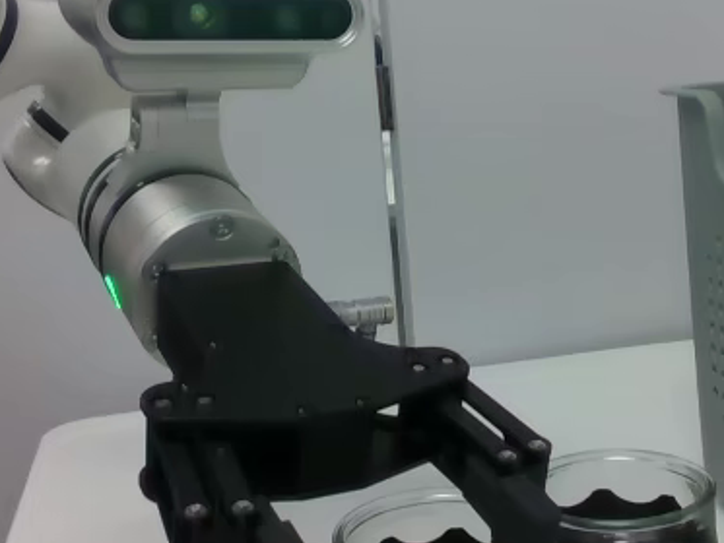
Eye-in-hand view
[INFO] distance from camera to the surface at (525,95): 78.7 centimetres
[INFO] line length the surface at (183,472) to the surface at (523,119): 53.0 centimetres
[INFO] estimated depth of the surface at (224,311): 36.9 centimetres
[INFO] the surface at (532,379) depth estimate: 76.4 centimetres
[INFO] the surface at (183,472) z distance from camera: 30.7 centimetres
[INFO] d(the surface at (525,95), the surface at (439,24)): 7.6 centimetres
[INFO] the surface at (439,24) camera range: 77.1 centimetres
